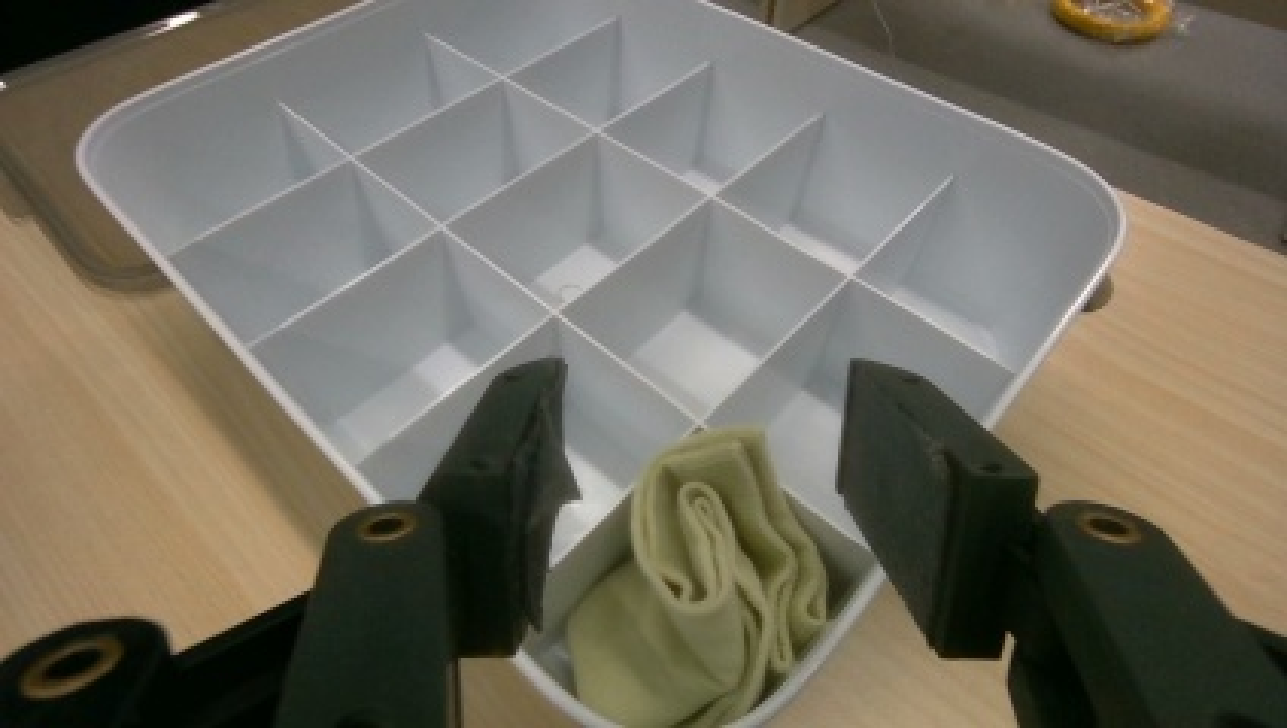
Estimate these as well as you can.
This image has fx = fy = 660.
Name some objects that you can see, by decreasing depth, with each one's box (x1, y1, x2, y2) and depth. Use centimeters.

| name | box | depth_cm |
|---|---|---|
| white compartment tray | [79, 0, 1123, 570] | 27.0 |
| green folded cloth | [568, 428, 826, 728] | 15.0 |

